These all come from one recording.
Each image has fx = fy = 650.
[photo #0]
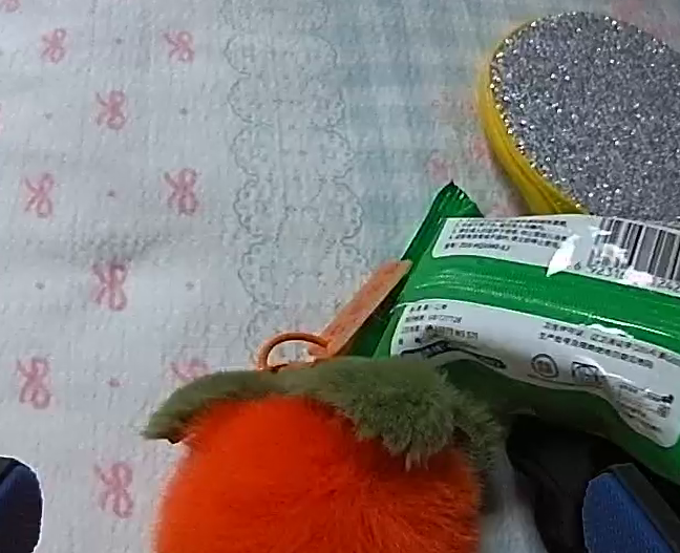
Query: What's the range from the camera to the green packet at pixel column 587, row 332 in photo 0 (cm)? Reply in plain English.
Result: It's 14 cm away.
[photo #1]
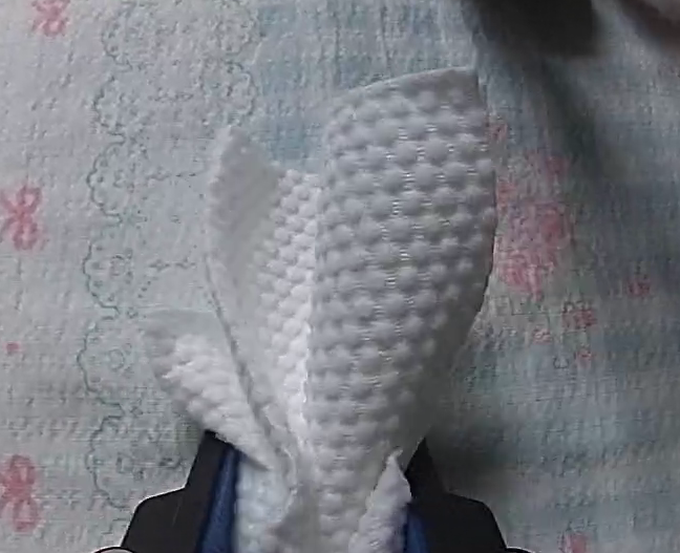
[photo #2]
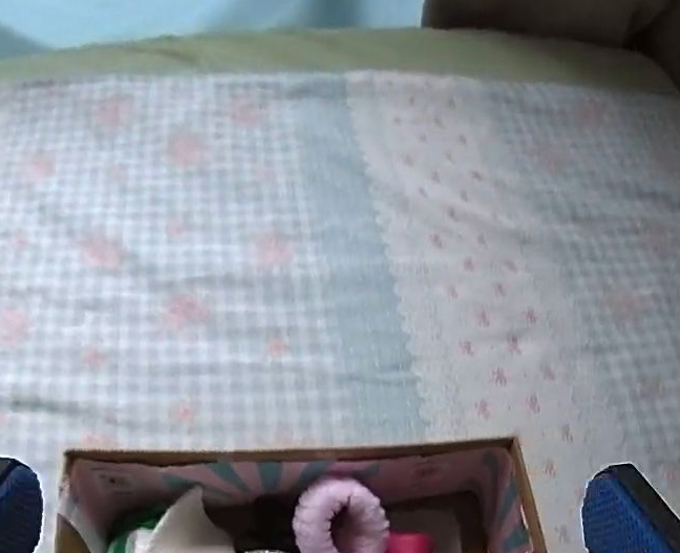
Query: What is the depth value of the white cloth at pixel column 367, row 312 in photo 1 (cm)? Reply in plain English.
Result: About 10 cm from the camera.
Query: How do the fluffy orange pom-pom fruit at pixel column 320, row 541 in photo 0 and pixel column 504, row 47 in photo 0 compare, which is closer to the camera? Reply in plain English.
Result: The fluffy orange pom-pom fruit at pixel column 320, row 541 in photo 0 is closest.
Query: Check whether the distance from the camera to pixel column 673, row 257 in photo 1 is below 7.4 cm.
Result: No
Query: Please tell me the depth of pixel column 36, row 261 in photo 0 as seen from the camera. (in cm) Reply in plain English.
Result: That's 18 cm.
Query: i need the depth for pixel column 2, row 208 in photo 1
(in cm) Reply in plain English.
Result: It's 13 cm away.
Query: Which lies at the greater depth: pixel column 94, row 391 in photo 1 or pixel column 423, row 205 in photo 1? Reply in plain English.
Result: Farther: pixel column 94, row 391 in photo 1
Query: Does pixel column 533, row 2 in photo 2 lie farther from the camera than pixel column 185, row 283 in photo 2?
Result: Yes
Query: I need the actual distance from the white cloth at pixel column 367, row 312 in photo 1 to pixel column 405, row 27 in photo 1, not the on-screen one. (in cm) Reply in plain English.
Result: About 9 cm, straight-line.
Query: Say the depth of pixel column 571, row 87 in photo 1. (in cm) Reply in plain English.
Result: Estimated at 15 cm.
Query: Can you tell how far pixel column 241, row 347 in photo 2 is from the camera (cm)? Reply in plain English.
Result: Its depth is about 58 cm.
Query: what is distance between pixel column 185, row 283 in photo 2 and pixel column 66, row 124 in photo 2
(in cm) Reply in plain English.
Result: About 30 cm apart.
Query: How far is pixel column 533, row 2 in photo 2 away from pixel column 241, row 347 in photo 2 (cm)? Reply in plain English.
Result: Around 62 cm, point to point.
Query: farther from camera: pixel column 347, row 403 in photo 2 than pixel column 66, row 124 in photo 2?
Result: No
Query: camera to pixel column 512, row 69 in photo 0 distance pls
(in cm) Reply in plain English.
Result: Approximately 21 cm.
